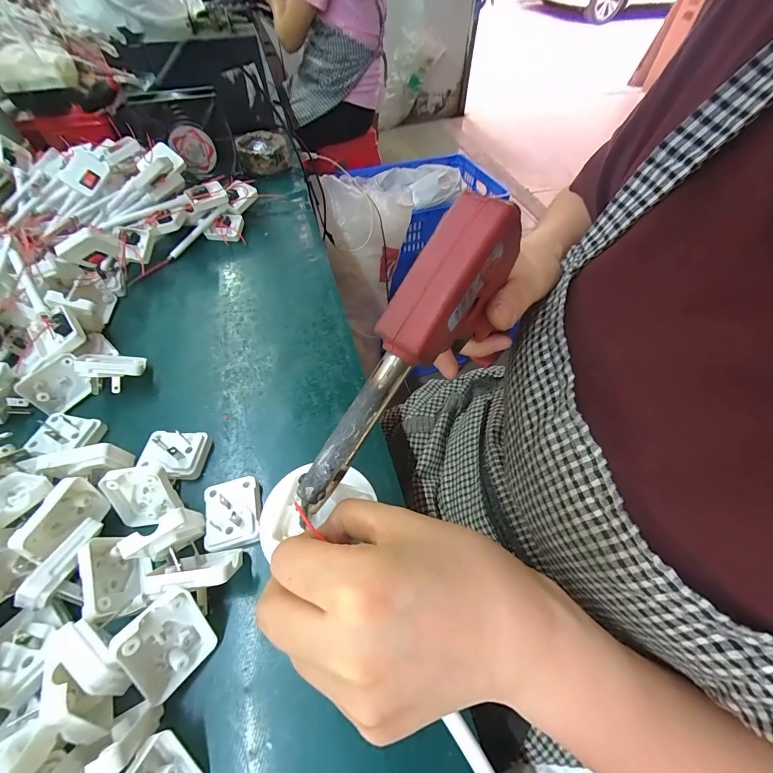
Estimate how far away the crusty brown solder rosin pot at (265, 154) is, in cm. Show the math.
Endpoints: (236, 154), (290, 154)
True span ≈ 9.1 cm
Span in pixels = 290 - 236 = 54 px
Focal length ≈ 340 px
Depth = focal length × true span / span in pixels = 340 × 9.1 / 54 = 57.3 cm
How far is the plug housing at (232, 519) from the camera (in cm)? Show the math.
Endpoints: (234, 479), (234, 548)
True span ≈ 5.1 cm
Span in pixels = 548 - 479 = 69 px
Depth = focal length × true span / span in pixels = 340 × 5.1 / 69 = 25.1 cm
